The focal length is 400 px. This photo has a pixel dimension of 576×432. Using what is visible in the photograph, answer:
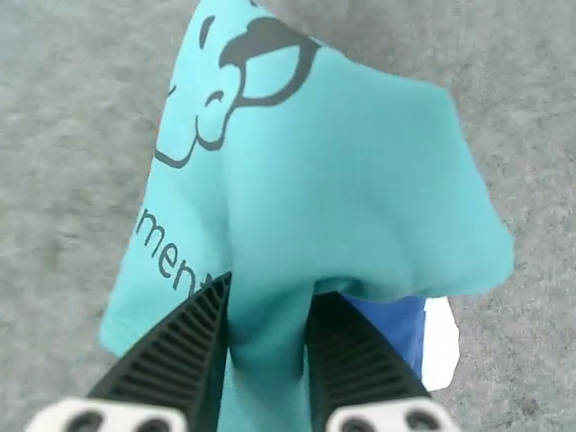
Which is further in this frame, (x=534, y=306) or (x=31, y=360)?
(x=534, y=306)

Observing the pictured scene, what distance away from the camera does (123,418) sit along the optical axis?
71mm

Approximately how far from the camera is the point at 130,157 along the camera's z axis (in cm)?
27.7

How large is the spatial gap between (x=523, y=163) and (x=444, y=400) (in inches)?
7.32

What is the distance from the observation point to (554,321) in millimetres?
303

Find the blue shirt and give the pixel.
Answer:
(386, 328)

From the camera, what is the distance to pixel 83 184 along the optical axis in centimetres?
27.2

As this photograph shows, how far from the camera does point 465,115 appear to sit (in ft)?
1.023

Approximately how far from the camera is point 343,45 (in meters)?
0.306

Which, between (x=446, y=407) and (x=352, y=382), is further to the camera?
(x=446, y=407)

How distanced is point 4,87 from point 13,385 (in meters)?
0.195

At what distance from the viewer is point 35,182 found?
0.881 ft

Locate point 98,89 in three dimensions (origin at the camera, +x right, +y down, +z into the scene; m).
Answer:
(-0.136, -0.087, 0.280)

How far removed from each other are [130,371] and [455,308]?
261 millimetres

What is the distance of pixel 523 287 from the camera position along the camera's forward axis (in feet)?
0.993

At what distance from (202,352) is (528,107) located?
32.5 cm

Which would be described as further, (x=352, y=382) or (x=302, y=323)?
(x=302, y=323)

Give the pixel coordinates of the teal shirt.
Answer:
(315,179)

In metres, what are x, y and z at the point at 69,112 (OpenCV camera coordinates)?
(-0.154, -0.071, 0.276)
